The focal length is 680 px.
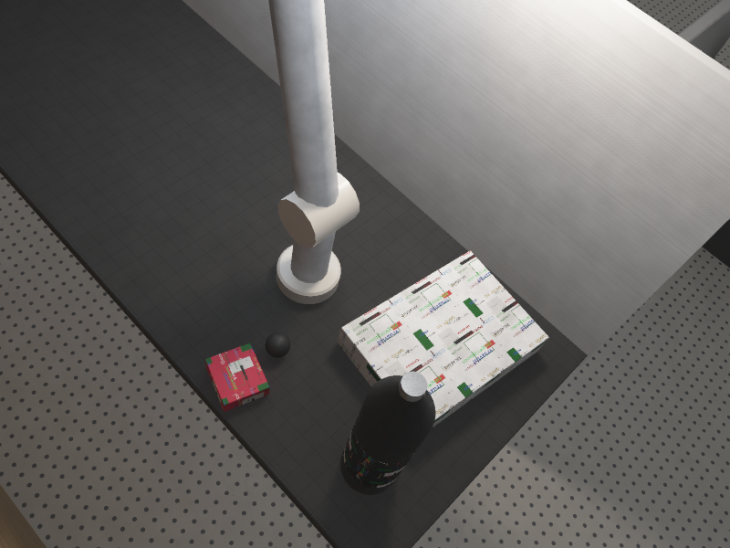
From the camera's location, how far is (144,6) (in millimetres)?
1474

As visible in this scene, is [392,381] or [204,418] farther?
[204,418]

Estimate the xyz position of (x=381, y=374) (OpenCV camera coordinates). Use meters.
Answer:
(0.026, 0.154, 1.045)

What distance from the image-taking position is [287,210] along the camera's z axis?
989mm

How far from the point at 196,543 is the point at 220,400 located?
0.789 m

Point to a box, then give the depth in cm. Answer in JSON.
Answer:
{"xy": [445, 334], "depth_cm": 110.0}

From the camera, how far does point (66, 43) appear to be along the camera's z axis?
1.381 metres

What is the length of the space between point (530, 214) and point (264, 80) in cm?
60.6

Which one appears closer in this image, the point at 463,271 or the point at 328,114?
the point at 328,114

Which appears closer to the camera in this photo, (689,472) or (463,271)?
(463,271)

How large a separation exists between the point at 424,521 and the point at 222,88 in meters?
0.912

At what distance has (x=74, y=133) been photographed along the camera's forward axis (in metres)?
1.264

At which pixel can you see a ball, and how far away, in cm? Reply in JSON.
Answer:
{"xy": [277, 344], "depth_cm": 106.2}

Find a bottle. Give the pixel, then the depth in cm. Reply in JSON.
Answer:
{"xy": [387, 432], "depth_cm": 80.0}

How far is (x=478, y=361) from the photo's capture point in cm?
108.4

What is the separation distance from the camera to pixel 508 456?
1.883 m

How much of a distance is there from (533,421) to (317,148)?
1321mm

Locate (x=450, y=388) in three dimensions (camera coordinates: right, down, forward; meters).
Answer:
(0.131, 0.176, 1.051)

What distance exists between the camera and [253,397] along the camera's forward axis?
1.037 meters

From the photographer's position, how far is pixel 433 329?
110.2cm
